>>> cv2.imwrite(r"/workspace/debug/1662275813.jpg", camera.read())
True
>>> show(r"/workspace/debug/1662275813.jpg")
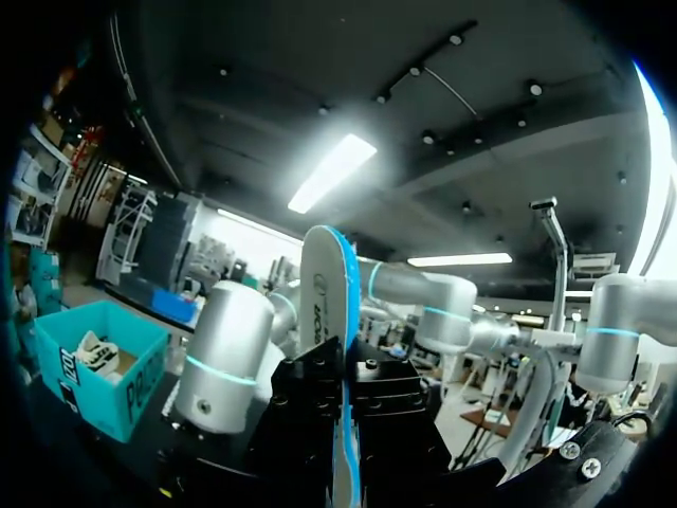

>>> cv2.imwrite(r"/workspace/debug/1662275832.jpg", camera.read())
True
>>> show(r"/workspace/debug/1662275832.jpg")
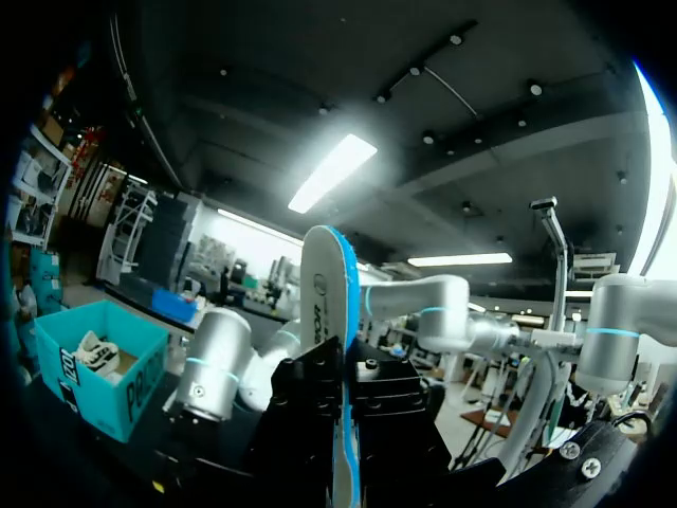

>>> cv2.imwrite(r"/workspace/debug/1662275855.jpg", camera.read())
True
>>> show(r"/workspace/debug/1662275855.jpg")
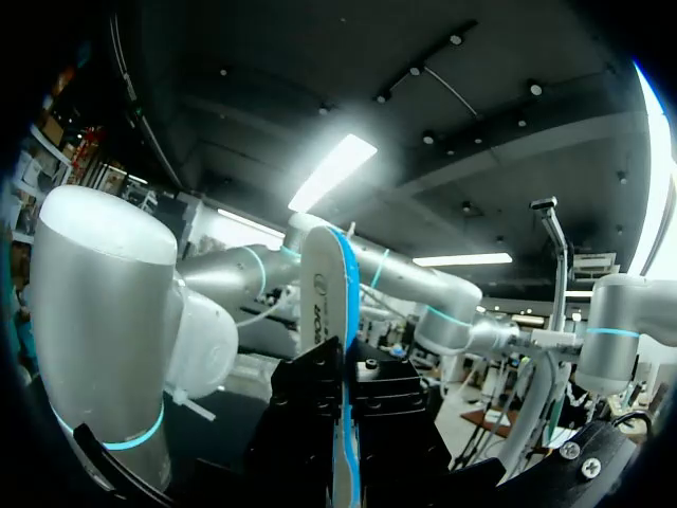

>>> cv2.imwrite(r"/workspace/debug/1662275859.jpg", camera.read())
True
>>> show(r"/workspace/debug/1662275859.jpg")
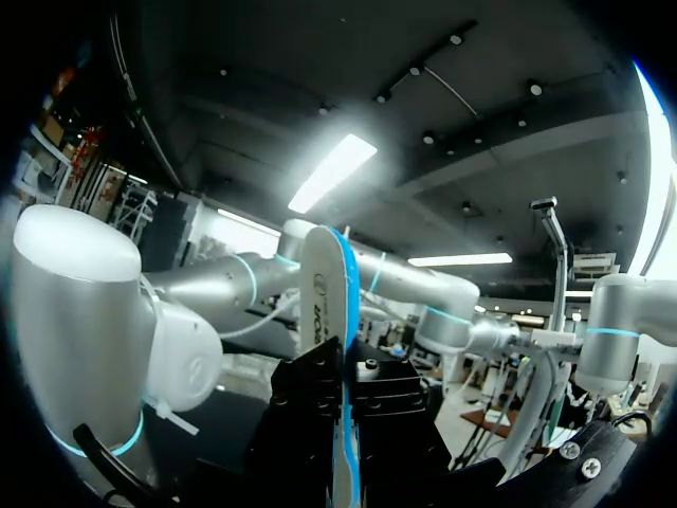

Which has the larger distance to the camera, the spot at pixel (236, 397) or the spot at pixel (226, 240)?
spot at pixel (226, 240)

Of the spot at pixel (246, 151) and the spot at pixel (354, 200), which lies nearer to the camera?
spot at pixel (246, 151)

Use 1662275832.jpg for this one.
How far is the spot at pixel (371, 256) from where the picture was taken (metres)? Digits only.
4.82

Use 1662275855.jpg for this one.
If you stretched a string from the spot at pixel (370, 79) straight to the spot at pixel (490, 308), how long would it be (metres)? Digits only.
5.63

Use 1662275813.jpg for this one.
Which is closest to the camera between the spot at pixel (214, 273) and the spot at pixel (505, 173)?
spot at pixel (505, 173)

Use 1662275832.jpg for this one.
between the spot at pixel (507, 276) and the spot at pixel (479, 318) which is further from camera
spot at pixel (507, 276)

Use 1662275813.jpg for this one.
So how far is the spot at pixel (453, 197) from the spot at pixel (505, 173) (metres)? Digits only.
0.85

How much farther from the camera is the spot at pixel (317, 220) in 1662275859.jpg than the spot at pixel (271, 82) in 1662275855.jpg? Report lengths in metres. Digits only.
2.87

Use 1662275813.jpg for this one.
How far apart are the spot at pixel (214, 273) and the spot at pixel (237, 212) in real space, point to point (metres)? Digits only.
1.40

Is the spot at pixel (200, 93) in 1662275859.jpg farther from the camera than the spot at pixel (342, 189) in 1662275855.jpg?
no

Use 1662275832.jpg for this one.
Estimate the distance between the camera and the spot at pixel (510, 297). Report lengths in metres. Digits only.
4.63

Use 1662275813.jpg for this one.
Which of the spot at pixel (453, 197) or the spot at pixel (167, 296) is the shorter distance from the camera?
spot at pixel (167, 296)

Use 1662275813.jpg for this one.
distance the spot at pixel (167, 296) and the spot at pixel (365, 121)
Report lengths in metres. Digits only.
2.34

